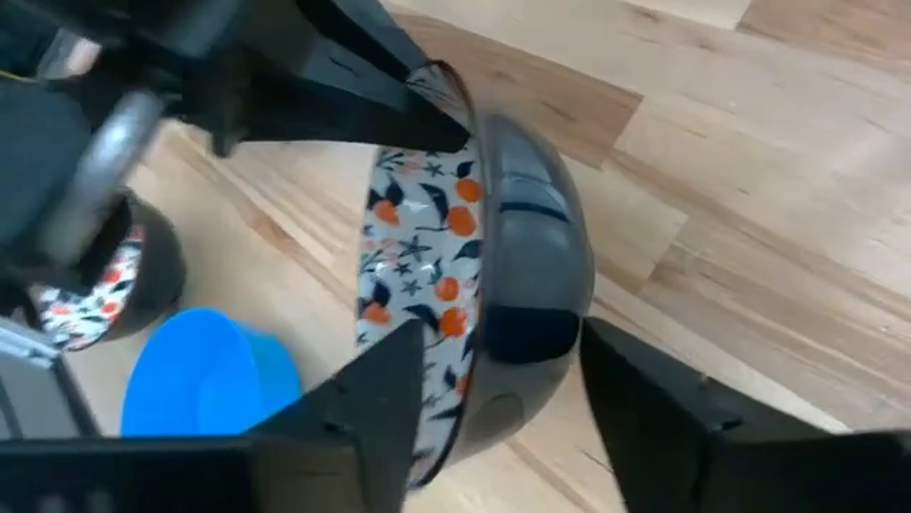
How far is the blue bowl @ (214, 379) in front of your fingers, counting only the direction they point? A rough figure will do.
about 0.17 m
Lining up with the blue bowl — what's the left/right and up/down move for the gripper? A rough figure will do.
left by 0.19 m, down by 0.14 m
